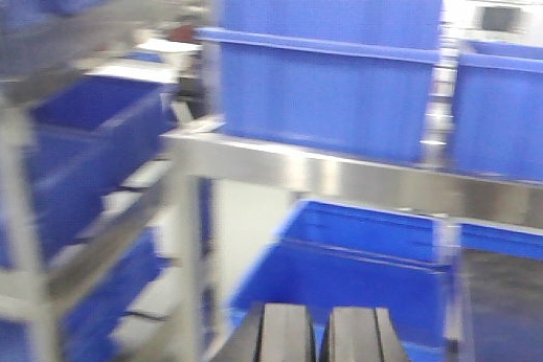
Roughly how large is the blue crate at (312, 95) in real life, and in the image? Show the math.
Real size ≈ 28.8 cm
Edges: (222, 86), (425, 107)
Size in pixels = √((425 − 222)² + (107 − 86)²) = 204 px
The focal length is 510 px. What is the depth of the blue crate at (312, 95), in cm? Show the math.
Distance = focal length × real size / size in pixels = 510 × 28.8 / 204 = 72.0 cm
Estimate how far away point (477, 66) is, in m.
0.672
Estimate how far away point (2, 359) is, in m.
1.048
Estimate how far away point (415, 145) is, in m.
0.715
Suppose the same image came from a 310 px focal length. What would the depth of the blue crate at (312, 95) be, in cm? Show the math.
Distance = focal length × real size / size in pixels = 310 × 28.8 / 204 = 43.8 cm
